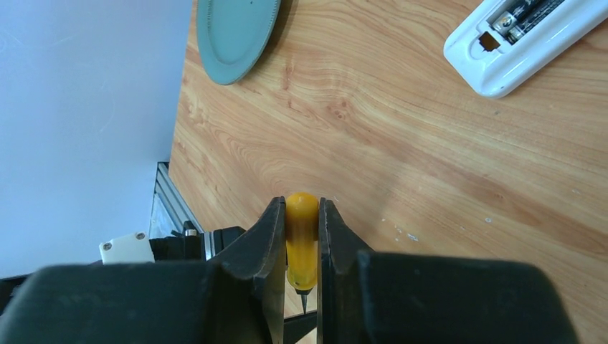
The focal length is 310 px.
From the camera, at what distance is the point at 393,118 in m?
0.235

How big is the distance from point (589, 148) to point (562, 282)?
0.231 feet

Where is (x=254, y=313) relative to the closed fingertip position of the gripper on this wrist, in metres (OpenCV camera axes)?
(-0.003, 0.009, -0.092)

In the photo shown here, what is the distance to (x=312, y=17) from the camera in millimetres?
302

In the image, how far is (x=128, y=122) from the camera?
2.002 ft

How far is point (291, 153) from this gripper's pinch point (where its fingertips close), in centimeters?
18.5

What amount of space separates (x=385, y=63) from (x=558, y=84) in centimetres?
11.3

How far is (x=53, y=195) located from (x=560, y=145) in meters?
0.758

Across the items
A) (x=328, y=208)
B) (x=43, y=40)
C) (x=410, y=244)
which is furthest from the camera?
(x=43, y=40)

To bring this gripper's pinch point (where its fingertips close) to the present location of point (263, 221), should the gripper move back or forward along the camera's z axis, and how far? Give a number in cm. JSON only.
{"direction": "back", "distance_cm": 4.0}

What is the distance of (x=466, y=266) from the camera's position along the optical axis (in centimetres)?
3.4

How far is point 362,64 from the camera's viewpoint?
0.257 metres

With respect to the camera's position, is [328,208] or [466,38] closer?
[328,208]

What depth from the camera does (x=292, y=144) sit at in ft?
1.080

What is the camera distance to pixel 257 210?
385mm

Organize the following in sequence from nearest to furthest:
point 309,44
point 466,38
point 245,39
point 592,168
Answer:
point 592,168
point 466,38
point 309,44
point 245,39

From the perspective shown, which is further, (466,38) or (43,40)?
(43,40)

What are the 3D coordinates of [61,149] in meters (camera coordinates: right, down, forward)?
(-0.446, -0.039, 0.566)

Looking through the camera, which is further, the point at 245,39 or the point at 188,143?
the point at 188,143

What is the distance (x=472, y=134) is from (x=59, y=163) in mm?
681

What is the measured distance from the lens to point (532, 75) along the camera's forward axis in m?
0.168

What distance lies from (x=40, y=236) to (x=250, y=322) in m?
0.763

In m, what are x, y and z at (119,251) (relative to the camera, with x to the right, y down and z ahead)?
(-0.075, 0.034, 0.125)

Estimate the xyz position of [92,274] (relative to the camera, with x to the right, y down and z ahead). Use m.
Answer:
(-0.024, 0.012, 0.035)

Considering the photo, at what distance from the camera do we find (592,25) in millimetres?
143

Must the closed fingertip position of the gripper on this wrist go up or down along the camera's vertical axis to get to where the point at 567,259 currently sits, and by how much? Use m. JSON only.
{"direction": "down", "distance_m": 0.028}

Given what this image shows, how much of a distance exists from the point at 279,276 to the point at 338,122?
204 mm
